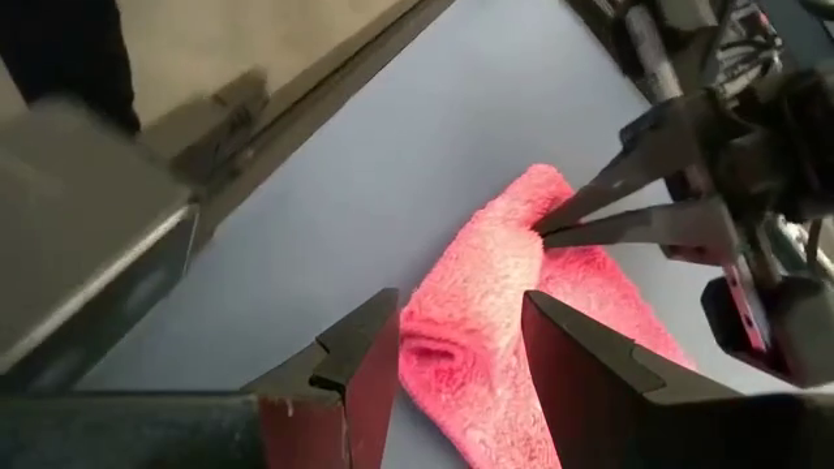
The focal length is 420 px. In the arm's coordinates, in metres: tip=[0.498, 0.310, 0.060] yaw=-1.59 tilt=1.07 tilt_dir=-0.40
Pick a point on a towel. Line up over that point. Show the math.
Towel: at (464, 370)
Going straight down, the gripper lands at: (378, 352)
Offset right in the image ≈ 0.035 m
Offset up in the image ≈ 0.000 m
Image right, in the arm's axes = (cos(yaw), sin(yaw)) = (cos(-1.59), sin(-1.59)) = (-0.019, -1.000)
Image up, in the arm's axes = (-sin(yaw), cos(yaw)) = (1.000, -0.019)
Move = offset right × image right + offset up × image up = 0.035 × (-0.019, -1.000) + 0.000 × (1.000, -0.019) = (-0.001, -0.035) m
Goal = tip + move = (0.498, 0.310) + (-0.001, -0.035) = (0.497, 0.275) m
Distance to move = √((-0.001)² + (-0.035)²) = 0.035 m
Lined up already (within 0.02 m)? 0.035 ≥ 0.02, so no
